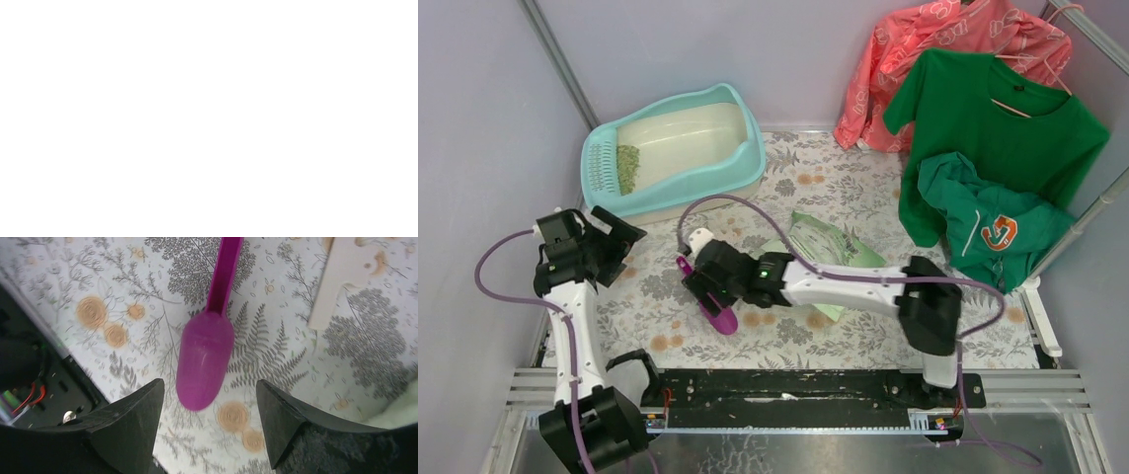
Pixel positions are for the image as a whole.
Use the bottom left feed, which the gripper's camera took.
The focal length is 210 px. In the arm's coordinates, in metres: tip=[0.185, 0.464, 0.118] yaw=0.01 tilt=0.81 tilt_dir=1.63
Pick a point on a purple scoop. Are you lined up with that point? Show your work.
Purple scoop: at (204, 361)
Where the gripper would land if lowered vertically: (214, 370)
Gap right in the image ≈ -0.010 m
Gap up in the image ≈ 0.010 m
Image right, in the arm's axes = (cos(yaw), sin(yaw)) = (cos(0.01), sin(0.01)) = (1.000, 0.010)
Image up, in the arm's axes = (-sin(yaw), cos(yaw)) = (-0.010, 1.000)
Move = gap right × image right + gap up × image up = -0.010 × (1.000, 0.010) + 0.010 × (-0.010, 1.000) = (-0.010, 0.010) m
Target = tip + move = (0.185, 0.464) + (-0.010, 0.010) = (0.175, 0.474) m
Distance to move = √((-0.010)² + 0.010²) = 0.014 m
Lined up (within 0.02 m)? 0.014 < 0.02, so yes
